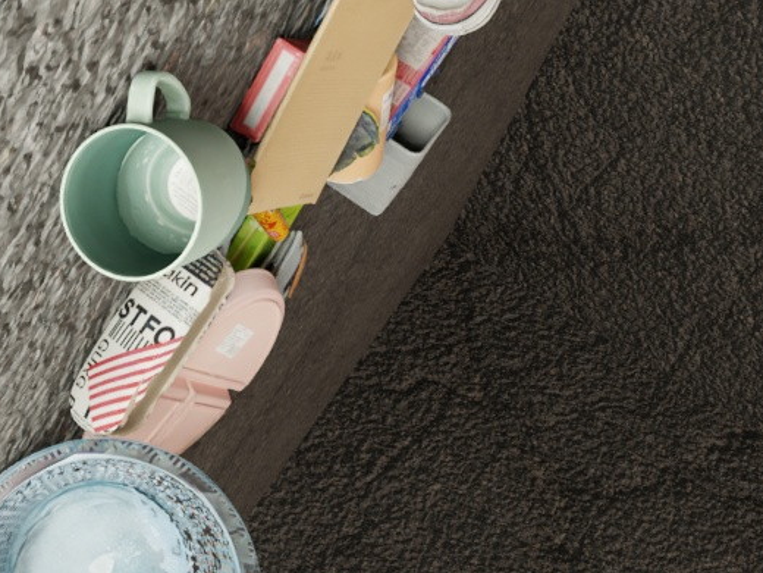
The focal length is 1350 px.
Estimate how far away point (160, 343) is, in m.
0.968
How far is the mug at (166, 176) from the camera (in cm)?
76.1
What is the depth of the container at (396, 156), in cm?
140.2
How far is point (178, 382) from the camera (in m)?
1.133
